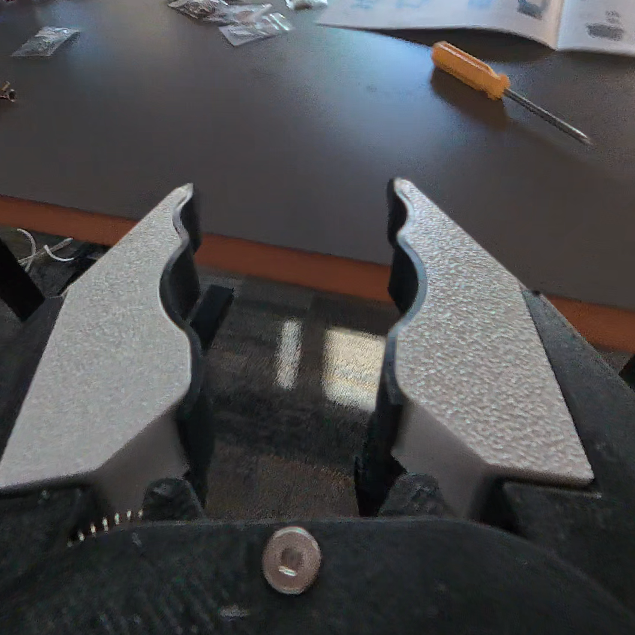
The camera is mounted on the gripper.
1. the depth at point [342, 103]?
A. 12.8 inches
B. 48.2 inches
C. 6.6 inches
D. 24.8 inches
A. 12.8 inches
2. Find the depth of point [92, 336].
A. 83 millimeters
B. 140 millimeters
A. 83 millimeters
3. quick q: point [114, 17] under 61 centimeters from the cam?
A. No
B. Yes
B. Yes
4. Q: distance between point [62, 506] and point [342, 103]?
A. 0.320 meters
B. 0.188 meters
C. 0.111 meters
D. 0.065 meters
A. 0.320 meters
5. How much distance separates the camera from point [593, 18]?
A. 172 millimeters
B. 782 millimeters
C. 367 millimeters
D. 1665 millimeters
C. 367 millimeters
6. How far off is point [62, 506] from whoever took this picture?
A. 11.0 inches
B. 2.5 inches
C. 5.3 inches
B. 2.5 inches
